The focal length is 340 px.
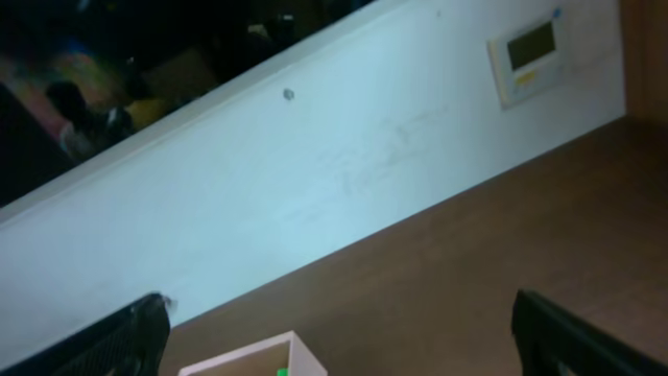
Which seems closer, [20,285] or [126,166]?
[126,166]

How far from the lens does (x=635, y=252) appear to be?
0.44m

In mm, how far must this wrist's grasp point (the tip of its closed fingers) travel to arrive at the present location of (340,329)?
494

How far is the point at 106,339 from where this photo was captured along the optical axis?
0.07 m

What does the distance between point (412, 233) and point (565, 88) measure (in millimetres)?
390

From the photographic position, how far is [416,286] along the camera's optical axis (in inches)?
21.70

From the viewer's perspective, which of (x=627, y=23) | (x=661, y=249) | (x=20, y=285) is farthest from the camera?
(x=20, y=285)

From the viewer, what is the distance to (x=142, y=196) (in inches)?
24.93

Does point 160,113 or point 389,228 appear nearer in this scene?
point 160,113

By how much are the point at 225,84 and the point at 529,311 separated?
573 mm

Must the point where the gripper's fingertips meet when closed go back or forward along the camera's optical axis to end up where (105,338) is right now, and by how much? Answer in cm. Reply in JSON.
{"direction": "back", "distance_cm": 2.4}

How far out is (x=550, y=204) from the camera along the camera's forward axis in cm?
56.7

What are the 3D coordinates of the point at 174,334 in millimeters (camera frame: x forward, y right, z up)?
(738, -343, -325)

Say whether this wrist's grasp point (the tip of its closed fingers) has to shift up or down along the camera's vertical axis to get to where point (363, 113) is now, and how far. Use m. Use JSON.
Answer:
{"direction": "up", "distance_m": 0.167}

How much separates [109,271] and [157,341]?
735mm

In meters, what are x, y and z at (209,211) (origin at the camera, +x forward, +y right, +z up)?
(0.663, -0.238, -0.049)

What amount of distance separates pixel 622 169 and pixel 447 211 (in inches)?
11.40

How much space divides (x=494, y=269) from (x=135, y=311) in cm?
52.9

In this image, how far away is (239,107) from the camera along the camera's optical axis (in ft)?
1.92

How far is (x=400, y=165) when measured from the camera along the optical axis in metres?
0.67

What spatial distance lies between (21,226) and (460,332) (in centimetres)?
78.2

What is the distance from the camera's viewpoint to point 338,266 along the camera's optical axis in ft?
2.24

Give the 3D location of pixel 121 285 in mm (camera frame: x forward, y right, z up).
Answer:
(705, -439, -208)

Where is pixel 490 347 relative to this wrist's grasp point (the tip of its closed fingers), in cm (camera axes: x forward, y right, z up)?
(32.5, 19.9, -16.6)

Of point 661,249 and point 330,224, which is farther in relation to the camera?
point 330,224

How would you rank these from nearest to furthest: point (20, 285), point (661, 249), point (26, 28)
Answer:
point (661, 249) < point (26, 28) < point (20, 285)

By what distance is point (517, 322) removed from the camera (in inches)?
3.63
